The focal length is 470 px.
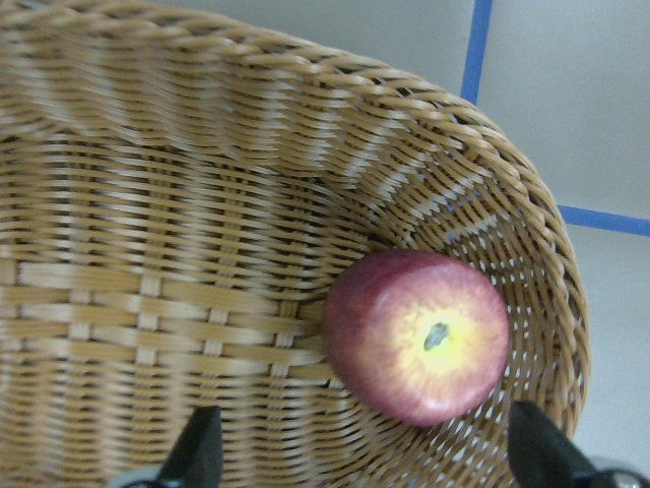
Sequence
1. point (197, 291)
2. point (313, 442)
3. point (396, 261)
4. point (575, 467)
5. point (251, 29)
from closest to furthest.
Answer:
point (575, 467)
point (251, 29)
point (396, 261)
point (197, 291)
point (313, 442)

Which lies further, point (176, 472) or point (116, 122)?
point (116, 122)

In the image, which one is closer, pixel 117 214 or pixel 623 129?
pixel 117 214

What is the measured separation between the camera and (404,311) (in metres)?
0.191

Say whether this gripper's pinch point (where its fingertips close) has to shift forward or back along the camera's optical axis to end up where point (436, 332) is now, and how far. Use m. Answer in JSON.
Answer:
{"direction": "forward", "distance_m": 0.032}

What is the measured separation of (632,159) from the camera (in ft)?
0.936

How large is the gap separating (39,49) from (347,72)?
0.115 metres

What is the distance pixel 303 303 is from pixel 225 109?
10.1 centimetres

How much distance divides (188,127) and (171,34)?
0.167 feet

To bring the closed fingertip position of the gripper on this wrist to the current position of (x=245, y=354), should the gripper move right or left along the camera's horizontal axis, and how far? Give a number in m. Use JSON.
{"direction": "left", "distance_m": 0.053}

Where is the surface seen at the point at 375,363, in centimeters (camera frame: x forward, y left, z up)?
(19.4, -2.0, -4.9)

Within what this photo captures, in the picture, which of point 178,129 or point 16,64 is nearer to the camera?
point 16,64

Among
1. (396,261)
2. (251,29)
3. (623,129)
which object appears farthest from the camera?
(623,129)

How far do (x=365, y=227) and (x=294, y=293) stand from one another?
0.051 meters

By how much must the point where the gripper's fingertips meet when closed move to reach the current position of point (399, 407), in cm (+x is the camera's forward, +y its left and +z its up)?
(3.8, -1.9, -1.1)

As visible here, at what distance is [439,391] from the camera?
196 millimetres

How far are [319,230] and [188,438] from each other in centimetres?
13.6

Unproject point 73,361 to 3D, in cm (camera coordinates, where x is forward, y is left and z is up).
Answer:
(22.4, 12.1, -5.6)

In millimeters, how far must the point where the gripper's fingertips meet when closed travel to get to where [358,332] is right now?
43

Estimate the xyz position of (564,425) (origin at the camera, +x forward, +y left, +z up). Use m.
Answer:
(0.213, -0.107, -0.082)

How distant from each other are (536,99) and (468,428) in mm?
187

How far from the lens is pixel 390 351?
19.2 centimetres

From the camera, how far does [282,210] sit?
9.40 inches

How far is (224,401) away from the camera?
9.40 inches

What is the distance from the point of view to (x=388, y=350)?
19.2 centimetres

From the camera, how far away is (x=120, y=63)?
182 millimetres

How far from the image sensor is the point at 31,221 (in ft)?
0.706
